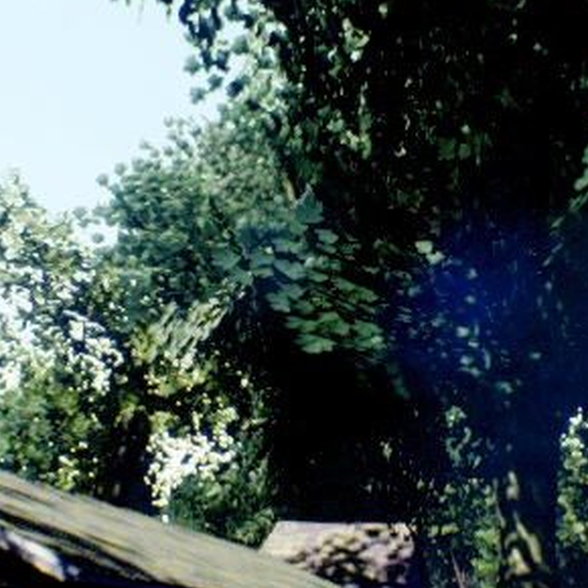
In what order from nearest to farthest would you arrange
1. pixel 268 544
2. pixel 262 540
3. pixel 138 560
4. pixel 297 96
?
pixel 138 560
pixel 297 96
pixel 268 544
pixel 262 540

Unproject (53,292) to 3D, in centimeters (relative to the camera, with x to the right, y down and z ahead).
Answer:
(-1281, -13, 3659)

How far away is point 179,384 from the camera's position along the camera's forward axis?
2990 centimetres

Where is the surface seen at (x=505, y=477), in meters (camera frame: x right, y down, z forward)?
(5.15, 4.40, 15.35)

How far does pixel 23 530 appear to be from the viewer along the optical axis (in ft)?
28.3

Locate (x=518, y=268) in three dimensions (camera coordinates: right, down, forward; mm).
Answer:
(3757, -432, 10480)

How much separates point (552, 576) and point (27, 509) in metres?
11.0

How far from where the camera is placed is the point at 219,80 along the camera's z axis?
1226cm

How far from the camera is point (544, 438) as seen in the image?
1573 cm

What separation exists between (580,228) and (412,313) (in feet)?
13.8

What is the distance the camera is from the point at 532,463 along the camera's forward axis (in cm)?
1529

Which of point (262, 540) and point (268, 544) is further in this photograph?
point (262, 540)

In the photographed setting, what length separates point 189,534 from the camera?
20297 millimetres

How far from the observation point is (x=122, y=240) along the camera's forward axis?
1481cm

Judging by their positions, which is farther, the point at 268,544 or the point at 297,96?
the point at 268,544

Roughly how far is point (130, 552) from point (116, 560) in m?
1.49

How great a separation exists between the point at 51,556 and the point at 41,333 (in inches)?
969

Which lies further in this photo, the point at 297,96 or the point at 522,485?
the point at 522,485

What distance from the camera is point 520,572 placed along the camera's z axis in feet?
47.3

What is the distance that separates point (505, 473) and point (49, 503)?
10.0 metres

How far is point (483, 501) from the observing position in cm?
7592

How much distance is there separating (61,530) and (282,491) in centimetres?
7349

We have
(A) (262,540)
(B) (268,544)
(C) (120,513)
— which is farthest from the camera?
(A) (262,540)
